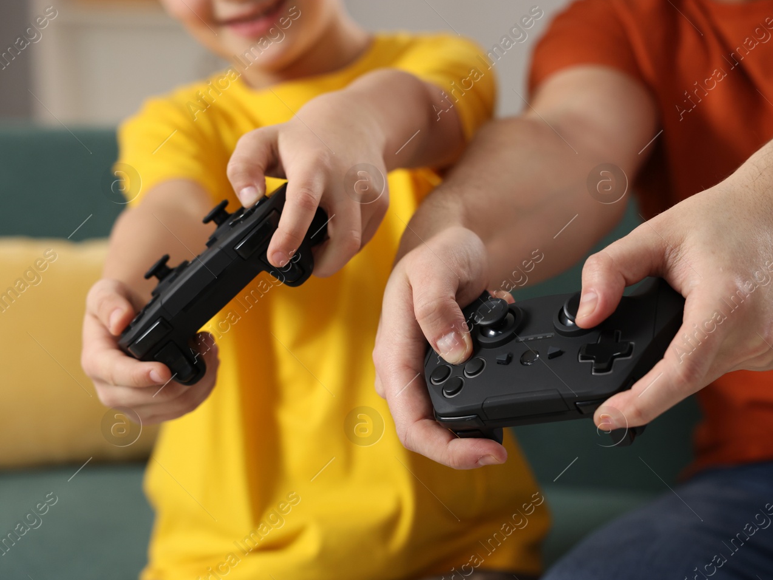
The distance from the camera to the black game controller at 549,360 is 25.2 in.
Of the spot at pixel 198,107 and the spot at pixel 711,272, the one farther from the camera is the spot at pixel 198,107.
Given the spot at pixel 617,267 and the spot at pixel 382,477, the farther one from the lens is the spot at pixel 382,477.
